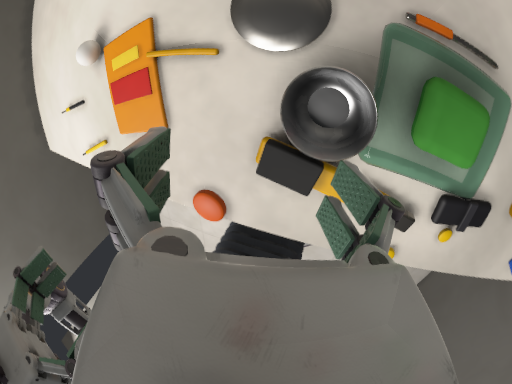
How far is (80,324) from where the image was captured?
0.27 meters

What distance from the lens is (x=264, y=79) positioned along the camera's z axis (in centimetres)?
21.9

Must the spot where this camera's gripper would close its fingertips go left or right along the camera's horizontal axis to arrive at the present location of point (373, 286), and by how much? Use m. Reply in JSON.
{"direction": "right", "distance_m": 0.030}

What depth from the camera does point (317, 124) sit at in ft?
0.74

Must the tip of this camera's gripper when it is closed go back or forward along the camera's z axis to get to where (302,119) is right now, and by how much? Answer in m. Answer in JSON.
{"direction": "forward", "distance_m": 0.092}

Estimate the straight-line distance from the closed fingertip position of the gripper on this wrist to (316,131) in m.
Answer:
0.14

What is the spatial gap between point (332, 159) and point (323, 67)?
96 millimetres

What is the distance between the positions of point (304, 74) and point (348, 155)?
9.4cm

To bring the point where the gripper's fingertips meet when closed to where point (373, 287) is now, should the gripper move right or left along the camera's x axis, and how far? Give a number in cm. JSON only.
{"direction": "right", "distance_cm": 3.0}

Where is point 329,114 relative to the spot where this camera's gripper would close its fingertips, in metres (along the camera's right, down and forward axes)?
(0.091, -0.084, 0.084)

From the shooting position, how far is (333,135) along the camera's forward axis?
219mm

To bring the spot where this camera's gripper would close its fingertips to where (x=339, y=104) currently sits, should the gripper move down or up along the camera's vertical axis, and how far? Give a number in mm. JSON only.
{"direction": "up", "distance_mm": 94}

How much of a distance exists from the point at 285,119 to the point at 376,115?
94mm

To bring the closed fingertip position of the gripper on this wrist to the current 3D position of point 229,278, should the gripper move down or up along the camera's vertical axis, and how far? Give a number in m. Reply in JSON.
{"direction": "down", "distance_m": 0.026}

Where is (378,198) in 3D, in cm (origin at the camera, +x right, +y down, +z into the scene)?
(6.4, 0.3, 8.8)

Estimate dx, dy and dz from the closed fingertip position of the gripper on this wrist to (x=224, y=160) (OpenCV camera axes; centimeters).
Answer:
(-4.9, -4.1, 18.3)

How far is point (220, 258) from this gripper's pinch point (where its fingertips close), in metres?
0.09

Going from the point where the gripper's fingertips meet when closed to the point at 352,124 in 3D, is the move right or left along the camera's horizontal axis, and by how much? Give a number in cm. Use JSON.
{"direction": "right", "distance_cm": 11.7}

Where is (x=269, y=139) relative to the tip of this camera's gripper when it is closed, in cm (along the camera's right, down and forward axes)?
(1.9, -5.7, 11.4)

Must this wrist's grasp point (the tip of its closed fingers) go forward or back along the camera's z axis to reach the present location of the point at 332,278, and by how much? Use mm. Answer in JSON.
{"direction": "back", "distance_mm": 91}
